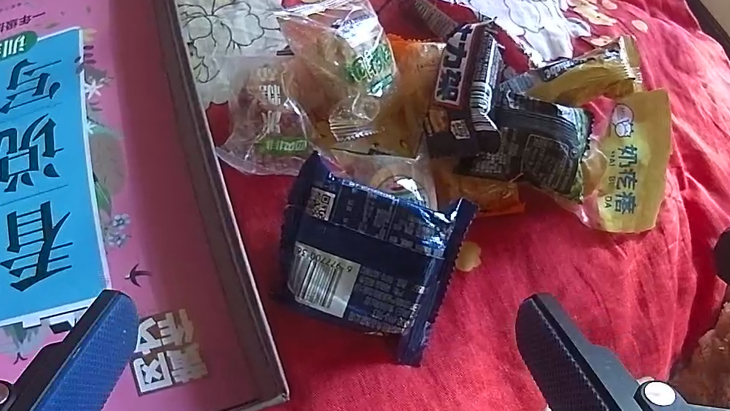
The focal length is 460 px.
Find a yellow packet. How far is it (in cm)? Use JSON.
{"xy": [633, 161], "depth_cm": 20.2}
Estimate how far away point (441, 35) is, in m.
0.247
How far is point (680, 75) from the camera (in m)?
0.285
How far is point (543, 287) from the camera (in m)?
0.194
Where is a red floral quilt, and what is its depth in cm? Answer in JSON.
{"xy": [414, 398], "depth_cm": 16.5}
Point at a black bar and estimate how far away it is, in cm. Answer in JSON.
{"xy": [470, 87], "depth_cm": 19.3}
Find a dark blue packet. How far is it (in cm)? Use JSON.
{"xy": [370, 258], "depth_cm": 16.4}
